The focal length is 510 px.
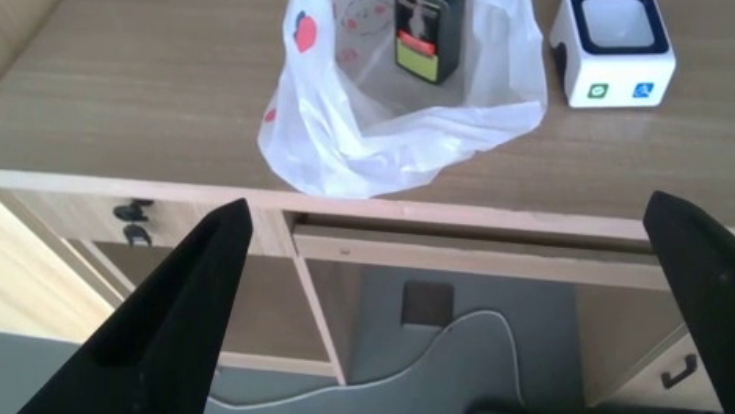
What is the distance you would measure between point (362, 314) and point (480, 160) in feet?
2.46

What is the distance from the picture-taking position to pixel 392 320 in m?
1.17

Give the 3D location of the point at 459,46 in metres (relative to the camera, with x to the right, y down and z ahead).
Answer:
(0.094, -0.161, 0.537)

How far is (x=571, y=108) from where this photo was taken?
53.3 cm

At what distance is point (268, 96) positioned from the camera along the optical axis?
22.03 inches

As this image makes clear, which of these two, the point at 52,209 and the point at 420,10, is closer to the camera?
the point at 420,10

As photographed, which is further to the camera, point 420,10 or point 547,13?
point 547,13

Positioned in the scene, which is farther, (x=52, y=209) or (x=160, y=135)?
(x=52, y=209)

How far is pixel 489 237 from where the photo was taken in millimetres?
559

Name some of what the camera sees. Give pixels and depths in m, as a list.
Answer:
- shopping bag (365, 116): 0.396 m
- dark bottle (427, 14): 0.498 m
- scanner (616, 46): 0.501 m

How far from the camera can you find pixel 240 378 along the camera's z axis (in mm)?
1108

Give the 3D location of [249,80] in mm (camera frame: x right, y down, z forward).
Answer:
(-125, -133, 575)

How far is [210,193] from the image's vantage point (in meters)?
0.49

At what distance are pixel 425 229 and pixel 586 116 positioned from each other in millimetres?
202

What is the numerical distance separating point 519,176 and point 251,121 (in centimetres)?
26.8

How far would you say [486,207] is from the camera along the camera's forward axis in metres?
0.46

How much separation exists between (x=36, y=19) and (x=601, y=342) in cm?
102.3

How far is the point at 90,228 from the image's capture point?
0.61 m
